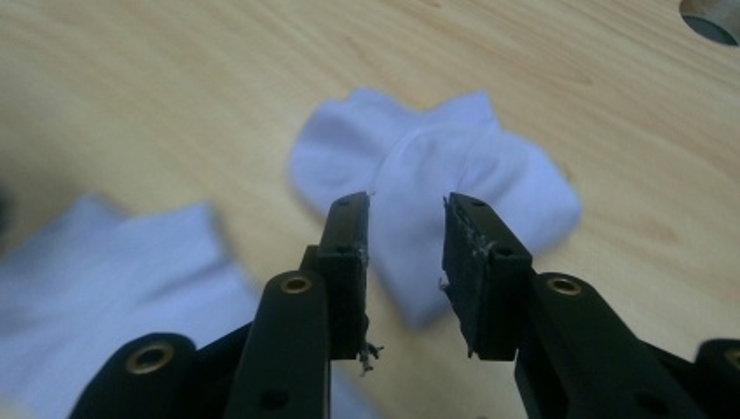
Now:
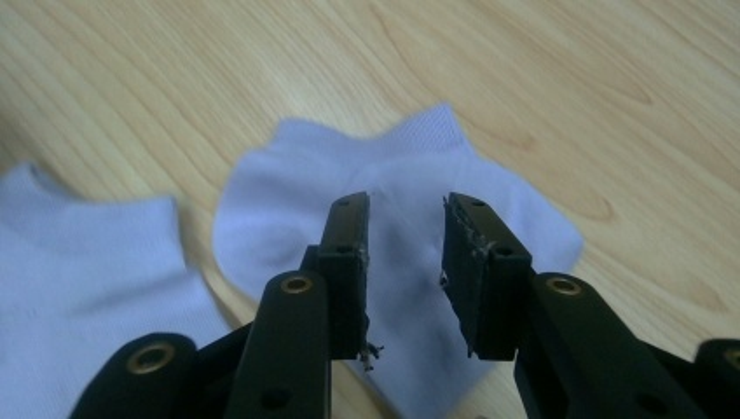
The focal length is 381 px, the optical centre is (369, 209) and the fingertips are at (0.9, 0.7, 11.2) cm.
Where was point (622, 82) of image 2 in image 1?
[564, 70]
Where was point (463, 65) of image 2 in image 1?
[429, 74]
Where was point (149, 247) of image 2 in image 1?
[193, 246]
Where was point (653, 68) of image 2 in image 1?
[589, 56]
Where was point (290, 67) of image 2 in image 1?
[287, 93]
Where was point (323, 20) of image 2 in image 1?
[309, 53]
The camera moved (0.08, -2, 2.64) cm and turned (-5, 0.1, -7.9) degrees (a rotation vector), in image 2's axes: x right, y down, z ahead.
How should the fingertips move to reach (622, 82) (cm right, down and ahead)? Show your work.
Match in image 1: (564, 70)
Lens distortion: small
Corrected for the turn = (564, 70) rotated by (5, -0.1, 7.9) degrees = (590, 61)
Shift in x = 590 - 622 = -32 px
Pixels from centre = 590 - 369 = 221 px
Depth = (focal length × move right - pixels from centre × move ahead) / shift = (381 × 0.08 - 221 × 2.64) / (-32) = (30.48 - 583.44) / (-32) = -552.96 / (-32) = 17.3 cm
Right of the camera ≈ 11.7 cm
Down from the camera ≈ -5.8 cm
Offset = (right, down, depth) - fingertips = (11.7, -5.8, 17.3) - (0.9, 0.7, 11.2) = (10.8, -6.5, 6.1) cm
Between the fingers? no
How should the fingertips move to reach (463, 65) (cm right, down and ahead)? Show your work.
Match in image 1: (429, 74)
Lens distortion: small
Corrected for the turn = (429, 74) rotated by (5, -0.1, 7.9) degrees = (451, 45)
Shift in y = 45 - 65 = -20 px
Pixels from centre = 45 - 209 = -164 px
Depth = (focal length × move down - pixels from centre × move ahead) / shift = (381 × (-2) - (-164) × 2.64) / (-20) = (-762 - (-432.96)) / (-20) = -329.04 / (-20) = 16.5 cm
Right of the camera = (x - centre x) × depth / focal length = (463 - 369) × 16.5 / 381 = 4.1 cm
Down from the camera = (y - centre y) × depth / focal length = (65 - 209) × 16.5 / 381 = -6.2 cm
Offset = (right, down, depth) - fingertips = (4.1, -6.2, 16.5) - (0.9, 0.7, 11.2) = (3.2, -6.9, 5.3) cm
Between the fingers? no
